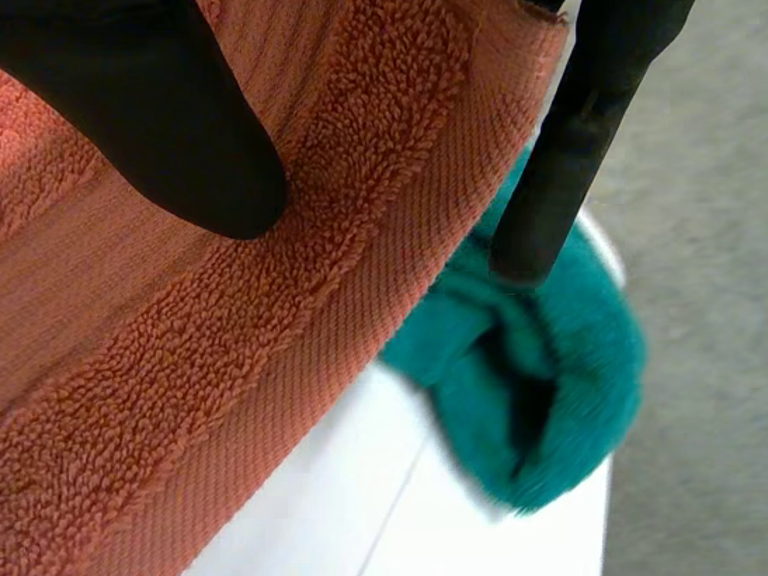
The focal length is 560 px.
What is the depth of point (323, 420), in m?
0.22
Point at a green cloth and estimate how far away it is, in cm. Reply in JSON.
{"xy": [528, 375], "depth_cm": 25.6}
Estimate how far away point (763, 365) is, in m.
0.60
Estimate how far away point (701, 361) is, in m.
0.63
